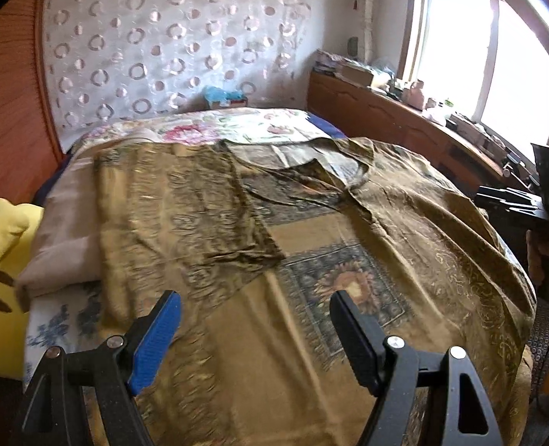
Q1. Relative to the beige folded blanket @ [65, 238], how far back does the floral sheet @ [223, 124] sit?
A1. It's 91.7 centimetres farther away.

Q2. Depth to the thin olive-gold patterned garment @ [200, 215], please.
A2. I'd estimate 21.0 centimetres.

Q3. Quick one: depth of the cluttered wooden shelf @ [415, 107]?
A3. 136.8 centimetres, roughly.

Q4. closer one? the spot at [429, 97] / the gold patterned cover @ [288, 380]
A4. The closer one is the gold patterned cover @ [288, 380].

